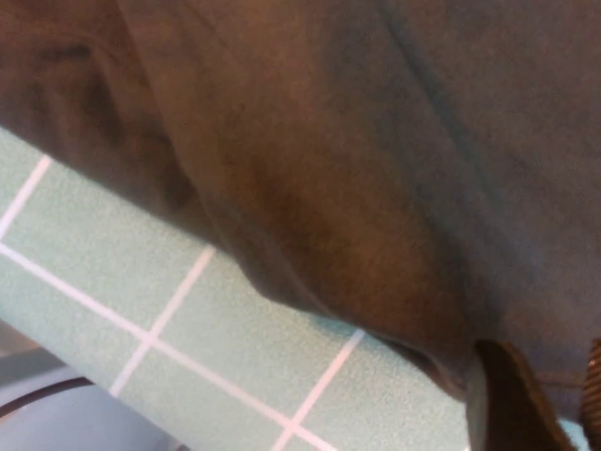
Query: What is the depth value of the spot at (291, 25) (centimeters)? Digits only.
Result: 13.9
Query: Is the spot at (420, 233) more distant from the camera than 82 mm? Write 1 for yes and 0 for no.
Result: 1
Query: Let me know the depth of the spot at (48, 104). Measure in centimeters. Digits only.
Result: 14.7
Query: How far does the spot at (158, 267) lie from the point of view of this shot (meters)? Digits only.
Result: 0.164
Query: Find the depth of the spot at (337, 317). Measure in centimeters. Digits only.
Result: 14.8
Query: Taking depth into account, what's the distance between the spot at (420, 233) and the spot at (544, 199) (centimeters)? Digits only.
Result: 3.5
